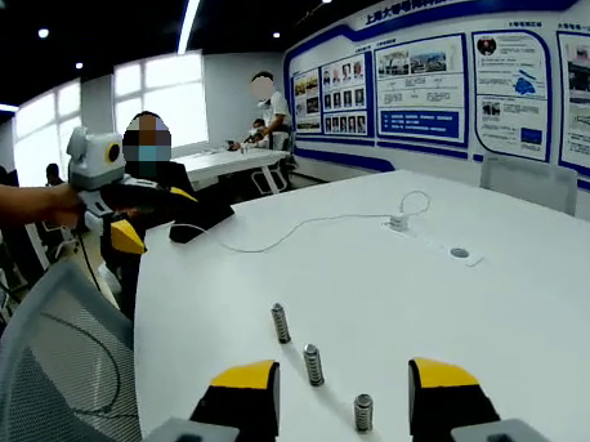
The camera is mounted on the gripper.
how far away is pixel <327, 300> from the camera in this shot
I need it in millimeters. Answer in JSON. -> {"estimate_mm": 397}
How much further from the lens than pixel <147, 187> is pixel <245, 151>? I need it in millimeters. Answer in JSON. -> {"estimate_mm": 2617}
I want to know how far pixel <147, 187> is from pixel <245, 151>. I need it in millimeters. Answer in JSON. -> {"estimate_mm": 2740}
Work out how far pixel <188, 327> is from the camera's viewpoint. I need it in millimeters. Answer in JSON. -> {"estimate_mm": 367}
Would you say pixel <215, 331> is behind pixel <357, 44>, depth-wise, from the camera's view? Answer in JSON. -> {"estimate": false}
